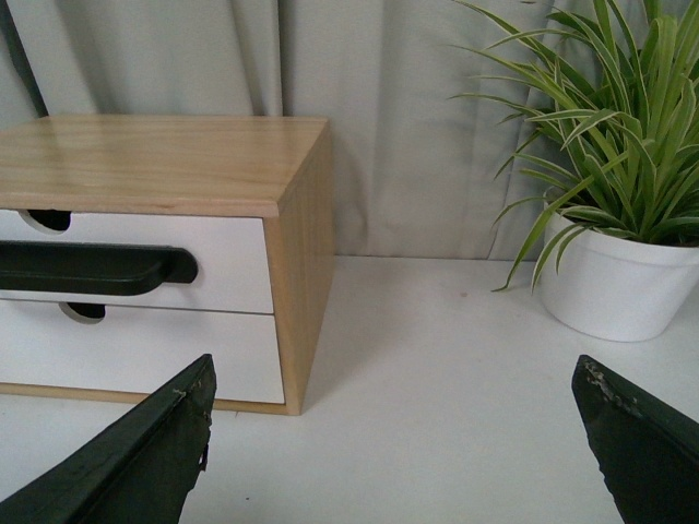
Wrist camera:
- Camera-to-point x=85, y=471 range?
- 64 mm, roughly.
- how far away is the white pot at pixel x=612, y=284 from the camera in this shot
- Close to 447 mm.
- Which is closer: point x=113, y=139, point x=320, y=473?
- That's point x=320, y=473.
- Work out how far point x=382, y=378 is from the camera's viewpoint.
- Somewhere near 435 mm.
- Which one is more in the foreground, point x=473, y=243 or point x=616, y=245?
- Point x=616, y=245 is the nearer one.
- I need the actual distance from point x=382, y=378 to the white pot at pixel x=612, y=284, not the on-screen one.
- I'd say 257 mm.
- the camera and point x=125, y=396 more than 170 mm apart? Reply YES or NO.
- YES.
